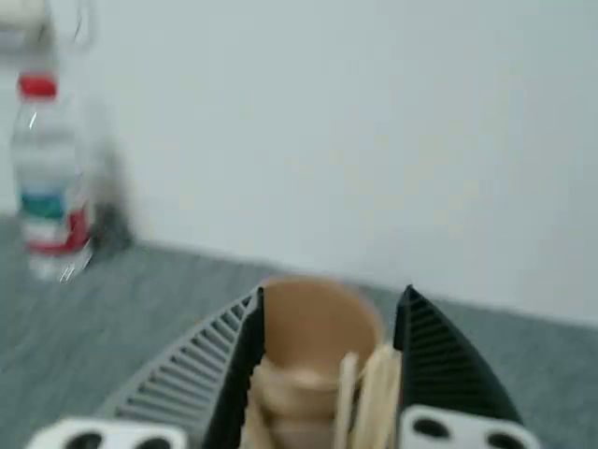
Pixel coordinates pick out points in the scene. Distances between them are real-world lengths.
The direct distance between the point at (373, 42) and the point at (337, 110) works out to 7 cm.
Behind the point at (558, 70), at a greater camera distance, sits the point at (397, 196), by 10 cm.
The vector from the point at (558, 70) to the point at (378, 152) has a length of 17 cm.
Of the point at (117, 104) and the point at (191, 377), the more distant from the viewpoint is the point at (117, 104).
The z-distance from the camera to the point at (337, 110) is 42 cm.
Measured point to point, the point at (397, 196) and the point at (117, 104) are 31 cm apart.
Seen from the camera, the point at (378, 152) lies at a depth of 44 cm.
